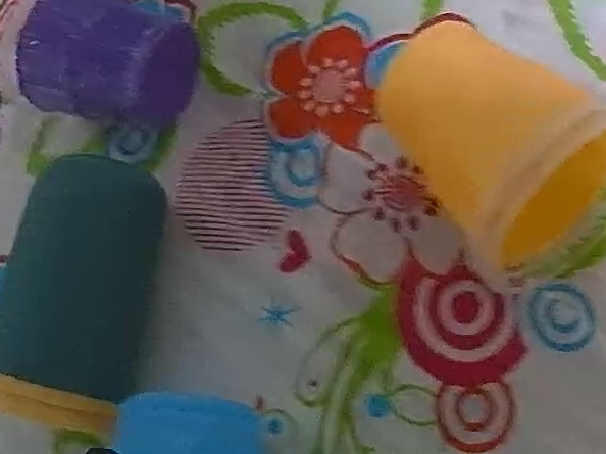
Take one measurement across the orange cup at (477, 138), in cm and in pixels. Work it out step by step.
Real span ≈ 9.3 cm
Opposite edges: (386, 72), (588, 219)
Apparent span = √((588 - 386)² + (219 - 72)²) = 250 px
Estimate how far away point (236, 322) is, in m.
0.255
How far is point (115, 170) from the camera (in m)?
0.235
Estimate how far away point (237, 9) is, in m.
0.303
